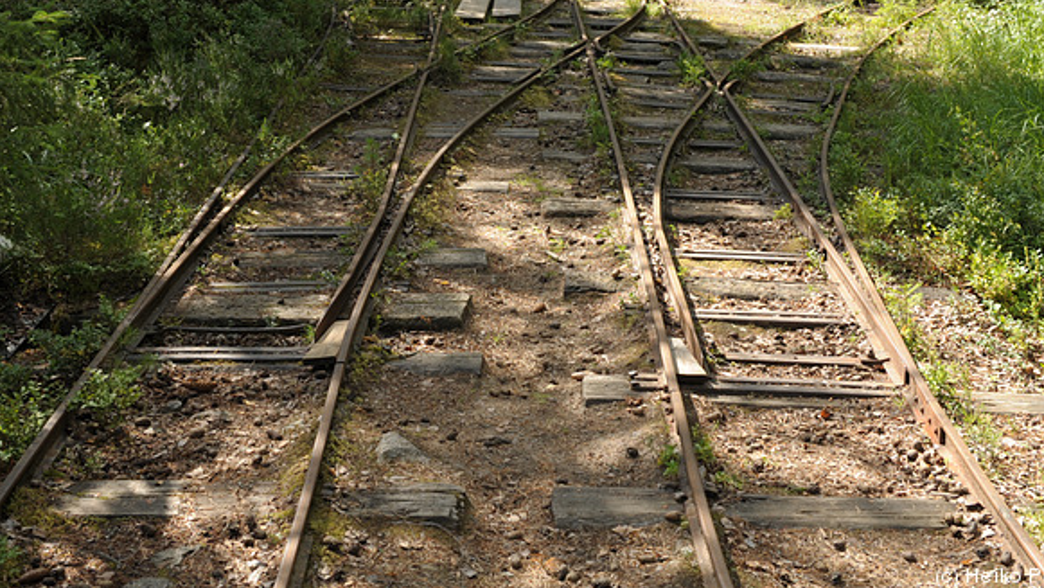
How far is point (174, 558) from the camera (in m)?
4.176
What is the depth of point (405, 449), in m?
4.855
